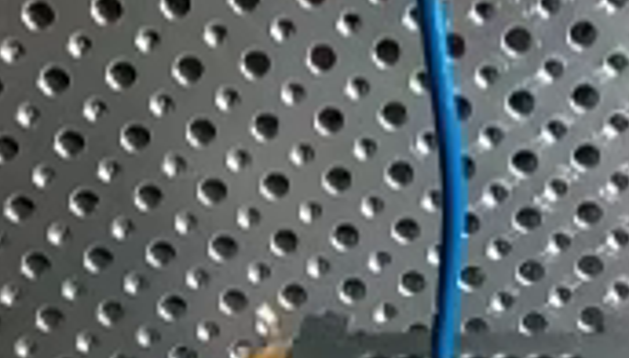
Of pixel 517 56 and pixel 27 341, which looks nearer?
pixel 517 56

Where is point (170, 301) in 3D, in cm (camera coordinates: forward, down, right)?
(37.9, 4.2, -4.8)

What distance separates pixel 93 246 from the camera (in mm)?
368

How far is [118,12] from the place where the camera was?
0.34m

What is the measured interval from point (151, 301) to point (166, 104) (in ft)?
0.23

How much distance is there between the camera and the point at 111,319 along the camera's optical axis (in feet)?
1.25

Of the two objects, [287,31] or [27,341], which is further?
[27,341]

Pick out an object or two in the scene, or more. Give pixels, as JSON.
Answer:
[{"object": "blue cable", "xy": [447, 129]}]

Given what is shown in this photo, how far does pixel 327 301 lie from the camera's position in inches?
14.61

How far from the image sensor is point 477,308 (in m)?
0.37

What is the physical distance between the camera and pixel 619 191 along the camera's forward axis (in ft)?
1.15

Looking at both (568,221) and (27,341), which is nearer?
(568,221)

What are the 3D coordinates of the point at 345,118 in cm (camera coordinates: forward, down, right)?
(34.6, -1.9, 1.0)

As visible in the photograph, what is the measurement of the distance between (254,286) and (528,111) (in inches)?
4.24

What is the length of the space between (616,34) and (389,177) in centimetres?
8.5

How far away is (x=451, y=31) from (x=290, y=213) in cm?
7.9

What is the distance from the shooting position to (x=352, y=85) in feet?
1.13

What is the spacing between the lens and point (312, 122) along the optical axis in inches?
13.67
